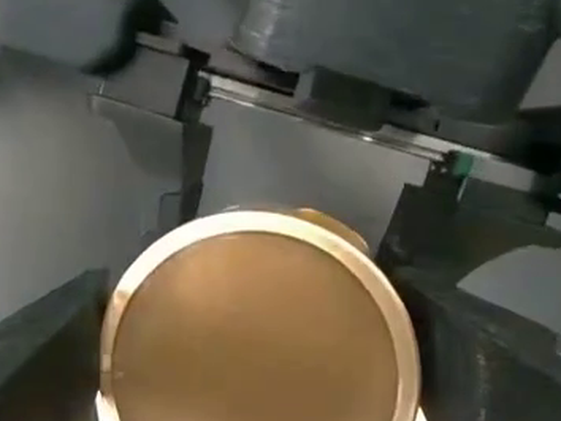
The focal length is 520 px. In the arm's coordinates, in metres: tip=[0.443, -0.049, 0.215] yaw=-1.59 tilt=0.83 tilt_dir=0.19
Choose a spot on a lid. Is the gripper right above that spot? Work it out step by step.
Lid: at (262, 361)
Spot straight below the gripper: (253, 288)
Offset right in the image ≈ 0.002 m
Offset up in the image ≈ -0.017 m
Image right, in the arm's axes = (cos(yaw), sin(yaw)) = (cos(-1.59), sin(-1.59)) = (-0.019, -1.000)
Image up, in the arm's axes = (-sin(yaw), cos(yaw)) = (1.000, -0.019)
Move = offset right × image right + offset up × image up = 0.002 × (-0.019, -1.000) + (-0.017) × (1.000, -0.019) = (-0.017, -0.002) m
Goal = tip + move = (0.443, -0.049) + (-0.017, -0.002) = (0.426, -0.051) m
Distance to move = √((-0.017)² + (-0.002)²) = 0.017 m
Lined up (within 0.02 m)? 0.017 < 0.02, so yes
